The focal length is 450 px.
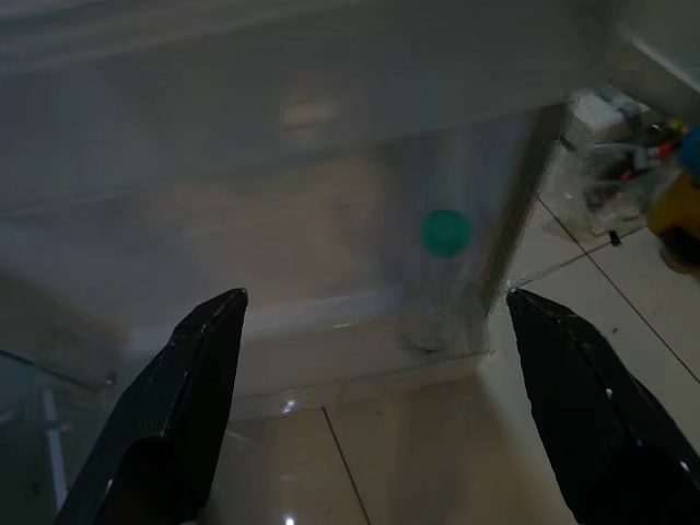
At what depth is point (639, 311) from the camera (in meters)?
0.846

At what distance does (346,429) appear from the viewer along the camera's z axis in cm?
78.5

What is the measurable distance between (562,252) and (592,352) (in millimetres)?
927

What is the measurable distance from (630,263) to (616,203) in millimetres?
131

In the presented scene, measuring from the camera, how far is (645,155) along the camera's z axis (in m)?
0.936

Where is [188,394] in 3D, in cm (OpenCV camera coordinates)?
(-2.7, 2.2, 7.2)

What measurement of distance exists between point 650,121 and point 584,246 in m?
0.332

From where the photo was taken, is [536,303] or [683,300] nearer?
[536,303]

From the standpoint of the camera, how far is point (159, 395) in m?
0.071

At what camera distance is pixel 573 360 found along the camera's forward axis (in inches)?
3.22

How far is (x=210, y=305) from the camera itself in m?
0.098

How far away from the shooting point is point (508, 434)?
2.477 feet

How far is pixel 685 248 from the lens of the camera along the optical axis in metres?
0.857

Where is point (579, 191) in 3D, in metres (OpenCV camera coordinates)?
(0.490, -0.151, 0.965)

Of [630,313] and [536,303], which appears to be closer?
[536,303]

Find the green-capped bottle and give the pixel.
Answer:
(440, 279)

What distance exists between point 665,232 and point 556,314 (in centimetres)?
98.7
